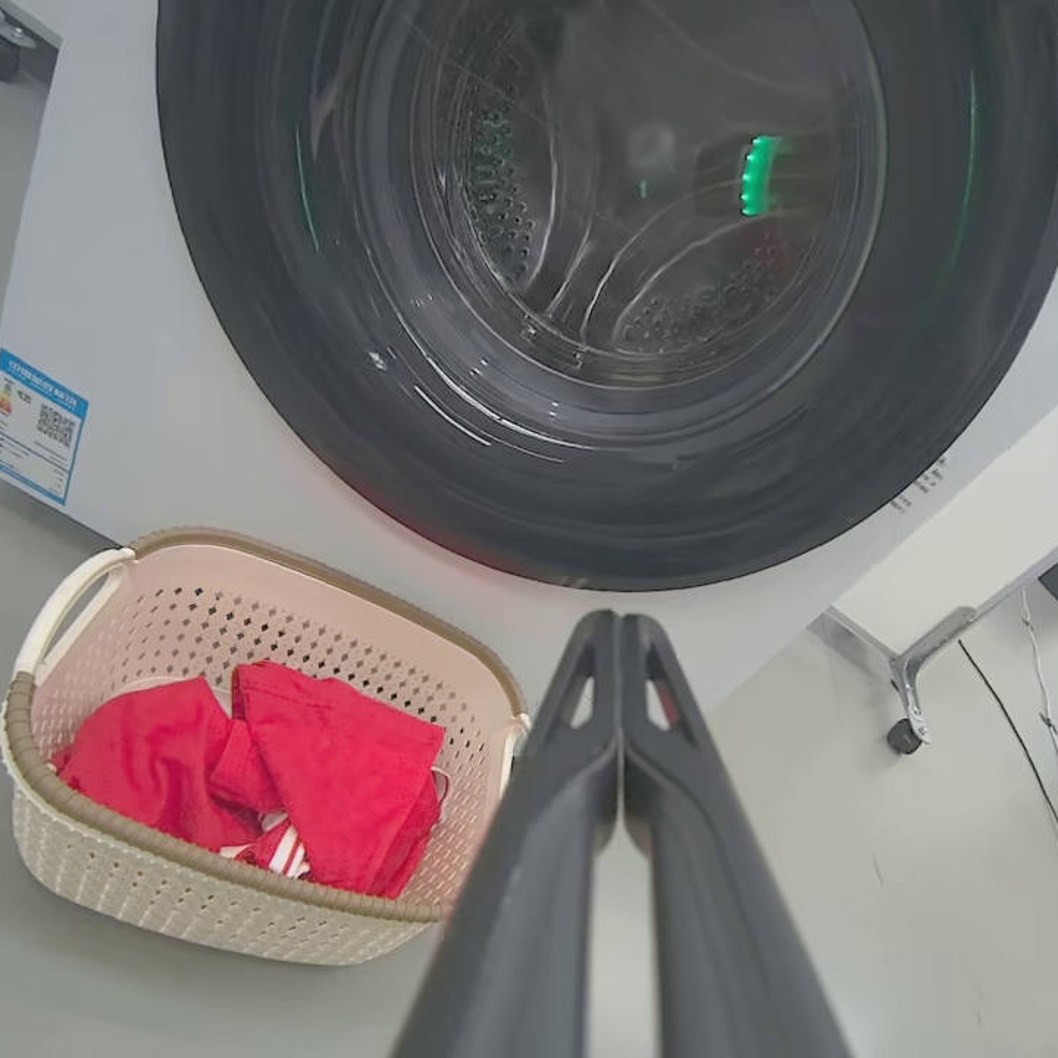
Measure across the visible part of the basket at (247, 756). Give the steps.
True size ≈ 22.7 cm
Edges: (179, 936), (320, 567)
Size in the image = √((320 - 179)² + (936 - 567)²) = 395 px
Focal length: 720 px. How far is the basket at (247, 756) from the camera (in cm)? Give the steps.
Depth = focal length × true size / size in the image = 720 × 22.7 / 395 = 41.4 cm
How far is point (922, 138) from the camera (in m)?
0.361
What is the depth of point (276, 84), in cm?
36.4
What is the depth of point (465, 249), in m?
0.437
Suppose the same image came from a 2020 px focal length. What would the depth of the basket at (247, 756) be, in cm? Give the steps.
Depth = focal length × true size / size in the image = 2020 × 22.7 / 395 = 116.1 cm
